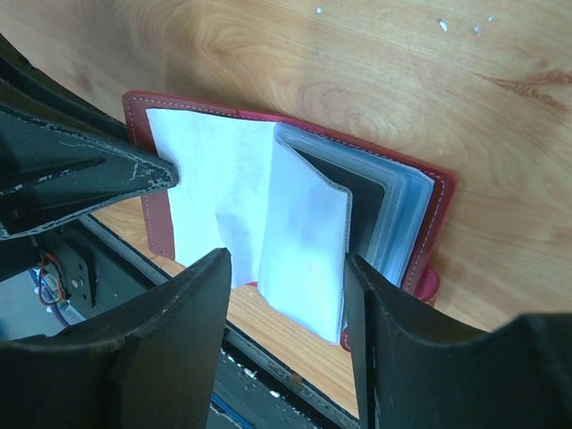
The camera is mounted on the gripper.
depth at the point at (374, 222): 15.2 centimeters
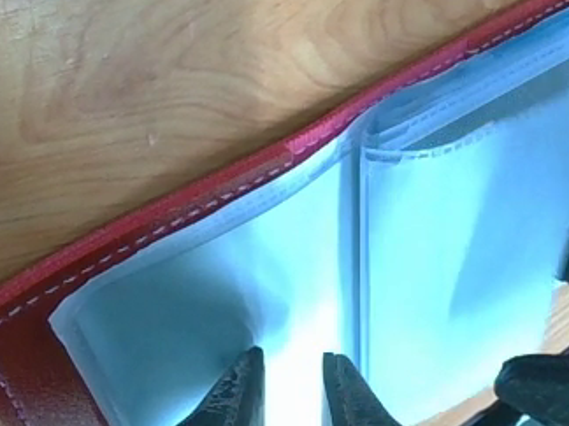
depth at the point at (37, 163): 10.2 centimeters
